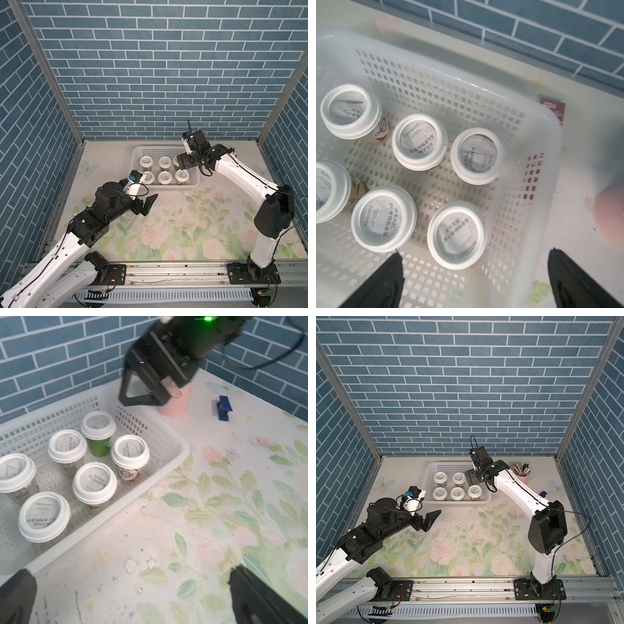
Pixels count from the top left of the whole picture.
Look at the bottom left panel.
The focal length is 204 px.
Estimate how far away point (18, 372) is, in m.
0.520
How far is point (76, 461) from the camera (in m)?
0.397
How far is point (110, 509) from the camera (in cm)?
28.5
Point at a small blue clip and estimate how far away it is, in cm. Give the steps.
Pixel: (223, 408)
Opposite edges: (222, 395), (226, 421)
Size in pixels = √((226 − 222)² + (421 − 395)²) = 26 px
Actual size ≈ 7.9 cm
Distance = focal length × actual size / size in pixels = 204 × 7.9 / 26 = 62.0 cm
